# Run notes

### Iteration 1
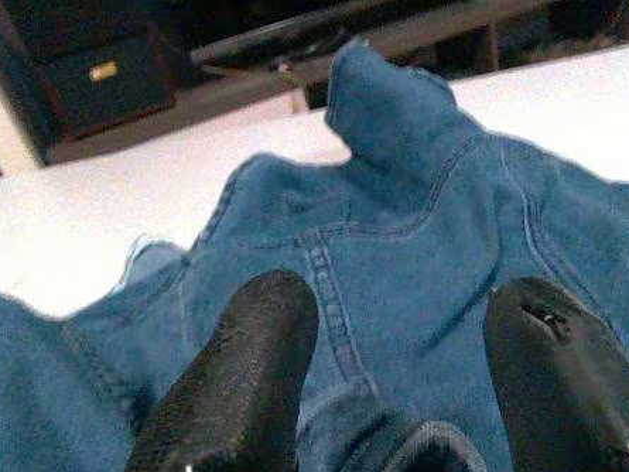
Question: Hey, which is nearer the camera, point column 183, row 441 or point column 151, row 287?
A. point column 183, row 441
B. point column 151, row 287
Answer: A.


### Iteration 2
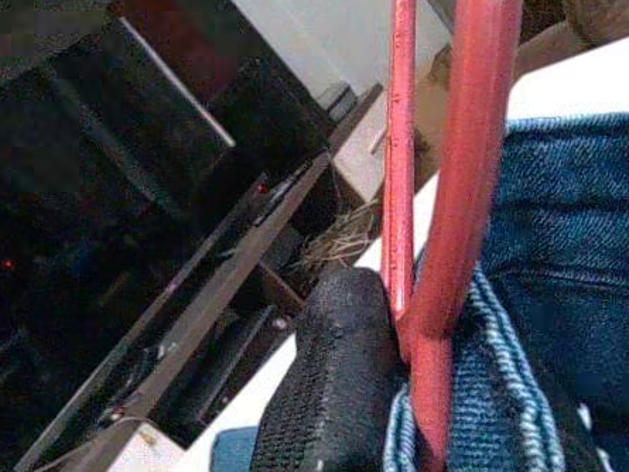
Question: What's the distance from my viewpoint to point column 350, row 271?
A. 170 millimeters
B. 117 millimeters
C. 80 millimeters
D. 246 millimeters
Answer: C.

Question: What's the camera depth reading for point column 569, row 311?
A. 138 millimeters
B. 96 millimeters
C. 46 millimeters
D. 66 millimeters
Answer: B.

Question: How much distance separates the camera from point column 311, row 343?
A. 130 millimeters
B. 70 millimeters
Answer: B.

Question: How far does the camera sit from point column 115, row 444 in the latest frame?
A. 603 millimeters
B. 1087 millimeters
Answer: B.

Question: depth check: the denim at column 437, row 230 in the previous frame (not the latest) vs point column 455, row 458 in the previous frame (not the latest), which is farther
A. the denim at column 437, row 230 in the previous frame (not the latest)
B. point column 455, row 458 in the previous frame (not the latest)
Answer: A.

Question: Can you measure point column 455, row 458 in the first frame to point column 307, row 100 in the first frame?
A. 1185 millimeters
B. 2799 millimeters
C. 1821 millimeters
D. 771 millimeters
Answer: A.

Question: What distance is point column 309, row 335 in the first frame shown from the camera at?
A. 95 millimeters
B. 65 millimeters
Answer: A.

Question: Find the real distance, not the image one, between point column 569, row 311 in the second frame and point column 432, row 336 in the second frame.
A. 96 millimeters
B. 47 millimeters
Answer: B.

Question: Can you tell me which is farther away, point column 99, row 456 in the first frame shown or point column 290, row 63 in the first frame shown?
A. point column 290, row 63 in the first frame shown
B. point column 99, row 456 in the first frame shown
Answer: A.

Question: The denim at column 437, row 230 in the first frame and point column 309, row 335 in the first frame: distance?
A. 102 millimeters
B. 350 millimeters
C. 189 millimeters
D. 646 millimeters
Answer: C.

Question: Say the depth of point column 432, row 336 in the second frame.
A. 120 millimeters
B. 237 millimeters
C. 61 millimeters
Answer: C.

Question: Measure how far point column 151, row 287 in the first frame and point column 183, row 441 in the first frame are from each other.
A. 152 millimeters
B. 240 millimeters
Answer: B.

